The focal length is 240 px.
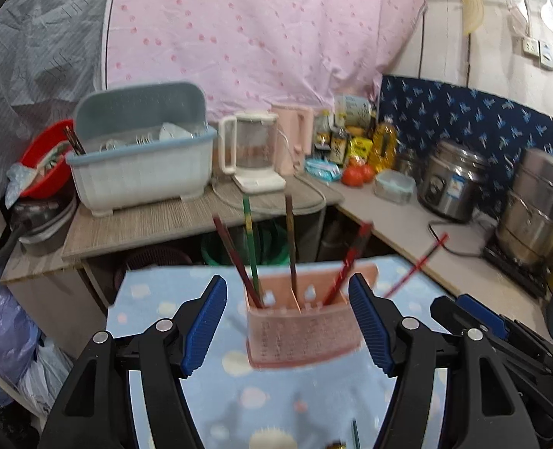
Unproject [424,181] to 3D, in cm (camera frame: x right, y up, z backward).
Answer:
(54.0, 15.4, -73.3)

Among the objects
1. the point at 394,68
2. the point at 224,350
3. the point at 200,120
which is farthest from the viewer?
the point at 394,68

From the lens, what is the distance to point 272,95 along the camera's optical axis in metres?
0.831

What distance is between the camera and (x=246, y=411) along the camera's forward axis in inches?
9.64

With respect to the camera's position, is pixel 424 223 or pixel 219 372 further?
pixel 424 223

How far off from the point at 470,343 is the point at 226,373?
12.98 inches

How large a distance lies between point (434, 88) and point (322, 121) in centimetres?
58.5

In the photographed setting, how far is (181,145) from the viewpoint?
1.633 ft

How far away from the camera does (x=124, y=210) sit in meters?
0.536

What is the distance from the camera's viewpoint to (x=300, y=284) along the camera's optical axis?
307 mm

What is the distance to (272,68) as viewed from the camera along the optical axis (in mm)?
755

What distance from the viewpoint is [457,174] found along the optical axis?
599 mm

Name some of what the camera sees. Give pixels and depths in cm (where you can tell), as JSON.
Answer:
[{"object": "glass kettle", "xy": [252, 150]}, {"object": "pink slotted utensil holder", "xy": [302, 328], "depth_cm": 26.1}, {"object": "counter", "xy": [163, 222], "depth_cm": 51.3}, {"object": "blue dish rack", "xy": [144, 161], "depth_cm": 47.1}, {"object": "blue patterned cloth", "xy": [270, 403], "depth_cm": 25.9}, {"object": "green chopstick", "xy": [357, 441]}]

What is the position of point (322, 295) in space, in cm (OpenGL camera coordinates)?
(6.5, -10.2, -32.7)

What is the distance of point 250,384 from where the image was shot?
0.283 metres

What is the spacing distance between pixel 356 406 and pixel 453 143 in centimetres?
84.6

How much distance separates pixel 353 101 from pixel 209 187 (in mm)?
864

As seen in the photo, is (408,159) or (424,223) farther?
(408,159)
